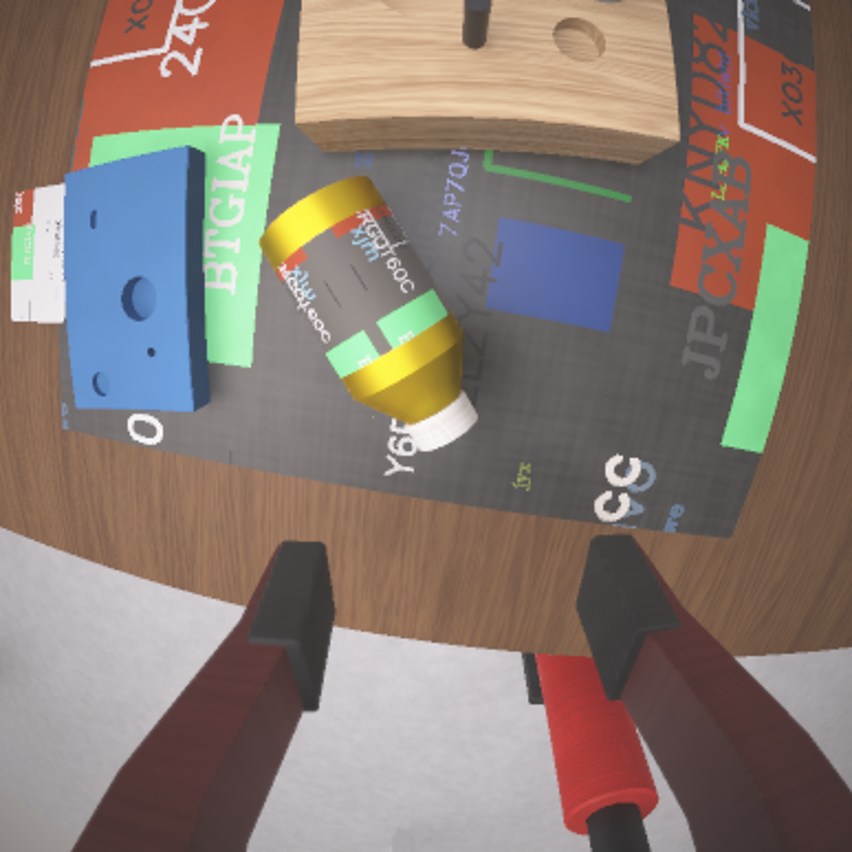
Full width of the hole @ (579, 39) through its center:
2 cm
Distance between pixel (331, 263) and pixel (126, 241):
13 cm
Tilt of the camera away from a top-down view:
17°
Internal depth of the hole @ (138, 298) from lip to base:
1 cm
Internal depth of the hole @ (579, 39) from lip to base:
1 cm
